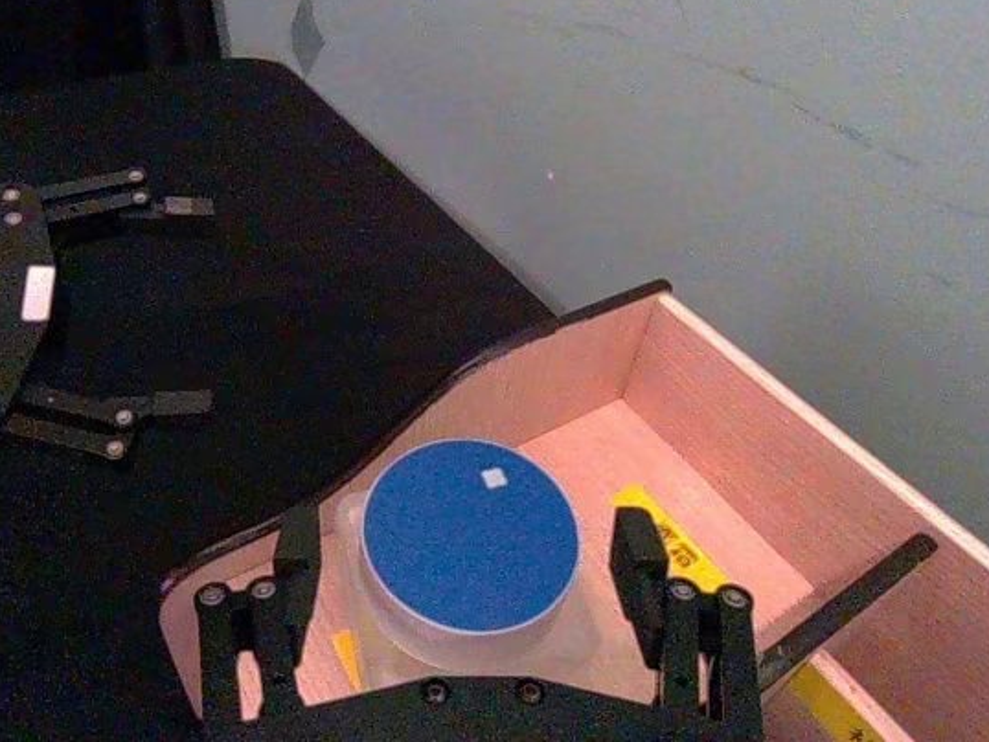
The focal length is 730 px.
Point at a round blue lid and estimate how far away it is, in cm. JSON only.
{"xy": [467, 537], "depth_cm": 15.5}
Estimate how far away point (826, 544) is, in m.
0.220
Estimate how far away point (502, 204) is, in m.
0.482
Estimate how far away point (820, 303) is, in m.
0.306
